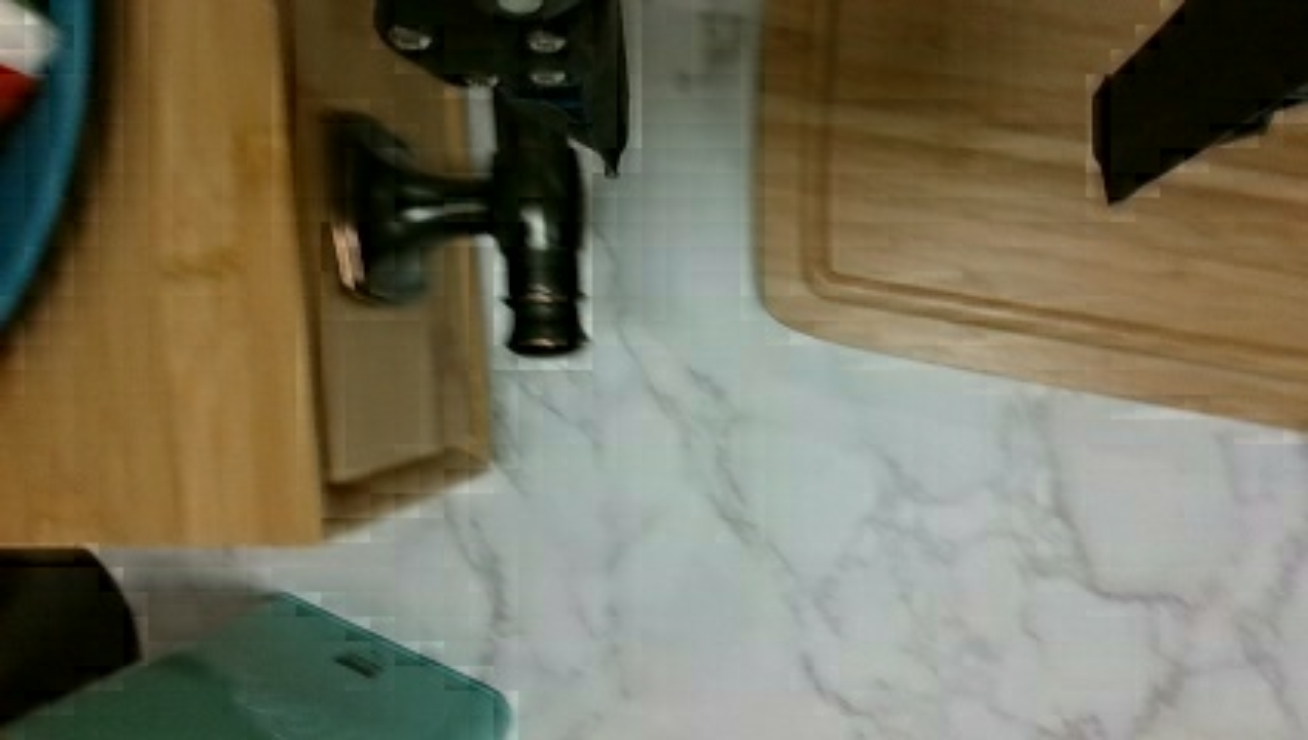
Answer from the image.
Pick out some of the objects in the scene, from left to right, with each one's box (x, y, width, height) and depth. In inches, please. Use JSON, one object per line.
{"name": "blue bowl", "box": [0, 0, 96, 327], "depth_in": 8.6}
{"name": "wooden drawer", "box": [0, 0, 487, 546], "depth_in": 9.4}
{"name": "wooden cutting board", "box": [759, 0, 549, 429], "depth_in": 12.5}

